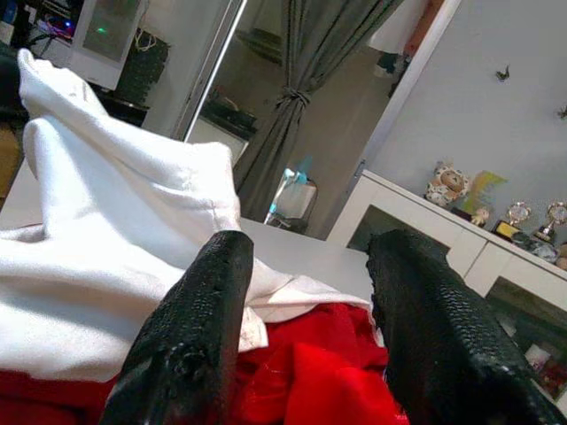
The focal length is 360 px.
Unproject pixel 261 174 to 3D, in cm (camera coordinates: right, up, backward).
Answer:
(-8.2, 13.8, -142.1)

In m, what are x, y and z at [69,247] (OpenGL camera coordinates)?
(-0.072, -0.013, -0.122)

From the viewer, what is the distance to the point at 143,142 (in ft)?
0.48

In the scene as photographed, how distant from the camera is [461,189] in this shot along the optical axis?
1.22 meters

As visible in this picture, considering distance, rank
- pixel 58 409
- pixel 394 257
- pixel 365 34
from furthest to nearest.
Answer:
pixel 365 34
pixel 58 409
pixel 394 257

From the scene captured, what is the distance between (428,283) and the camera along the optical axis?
0.229ft

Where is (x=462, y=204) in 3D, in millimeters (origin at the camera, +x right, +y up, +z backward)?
(607, 19, -1198)

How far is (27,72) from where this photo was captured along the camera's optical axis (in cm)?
16.0

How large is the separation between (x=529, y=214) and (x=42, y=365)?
1.32 meters

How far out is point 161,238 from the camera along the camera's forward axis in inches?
5.87

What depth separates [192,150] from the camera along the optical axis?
6.14 inches

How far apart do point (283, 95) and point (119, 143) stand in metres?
1.36

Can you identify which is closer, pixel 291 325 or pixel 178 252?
pixel 178 252

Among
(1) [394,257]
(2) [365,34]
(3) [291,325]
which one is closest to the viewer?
(1) [394,257]

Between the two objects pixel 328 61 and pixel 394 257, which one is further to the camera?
pixel 328 61

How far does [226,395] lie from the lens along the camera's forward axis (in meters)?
0.06

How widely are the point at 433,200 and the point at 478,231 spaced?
307mm

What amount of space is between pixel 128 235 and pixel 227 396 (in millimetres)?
99

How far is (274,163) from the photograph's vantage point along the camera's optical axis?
4.662ft

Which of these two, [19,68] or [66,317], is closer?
[66,317]

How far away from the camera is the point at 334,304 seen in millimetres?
342

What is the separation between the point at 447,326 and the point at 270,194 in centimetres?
139.0

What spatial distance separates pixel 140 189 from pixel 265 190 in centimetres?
128.6
